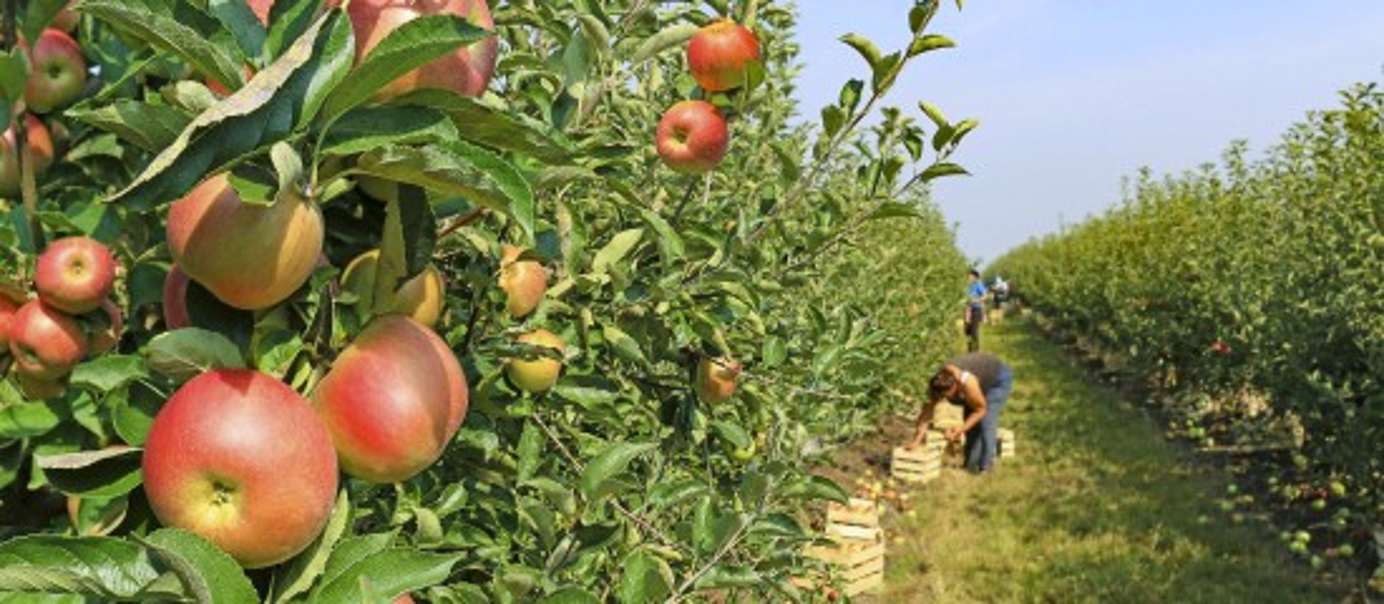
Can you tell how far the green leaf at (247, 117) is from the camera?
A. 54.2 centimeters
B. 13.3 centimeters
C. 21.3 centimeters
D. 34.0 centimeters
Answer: A
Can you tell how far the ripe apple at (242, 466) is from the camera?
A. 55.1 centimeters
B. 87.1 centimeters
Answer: A
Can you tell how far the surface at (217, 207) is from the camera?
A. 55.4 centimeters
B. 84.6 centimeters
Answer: A
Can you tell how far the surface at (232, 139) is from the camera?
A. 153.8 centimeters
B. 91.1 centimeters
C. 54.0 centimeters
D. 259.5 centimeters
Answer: C
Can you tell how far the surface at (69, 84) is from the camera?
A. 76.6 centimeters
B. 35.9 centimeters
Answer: A
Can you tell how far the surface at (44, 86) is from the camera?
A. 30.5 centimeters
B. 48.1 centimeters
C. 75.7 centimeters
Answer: C
